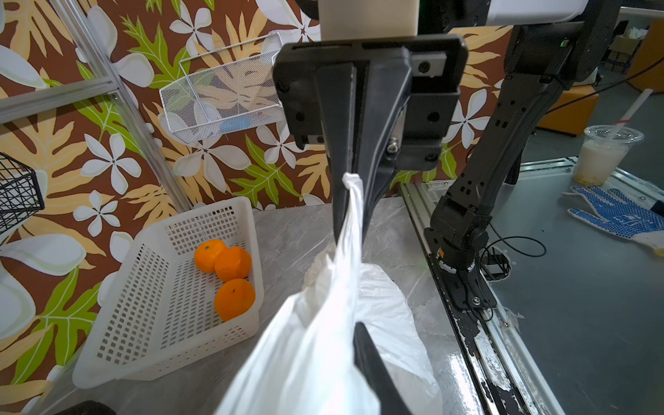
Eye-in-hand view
> Is the white bag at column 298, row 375 left or right of the gripper, and by how much? Roughly is fine.
left 1 cm
